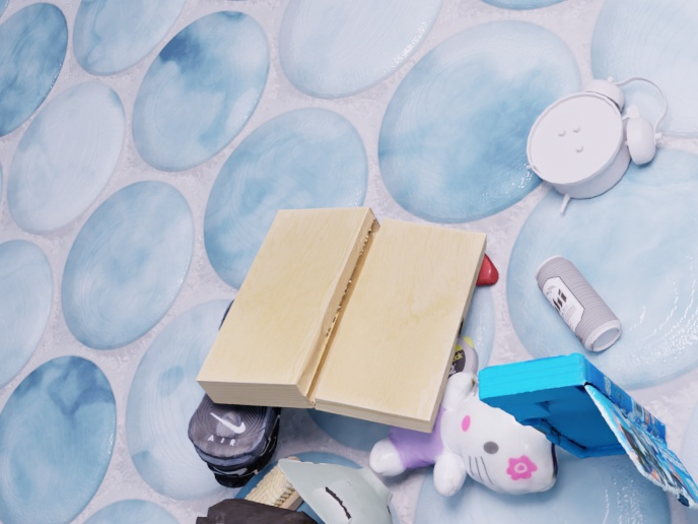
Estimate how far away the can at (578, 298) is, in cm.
96.1
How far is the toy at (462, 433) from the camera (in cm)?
96.1
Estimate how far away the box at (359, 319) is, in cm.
99.4
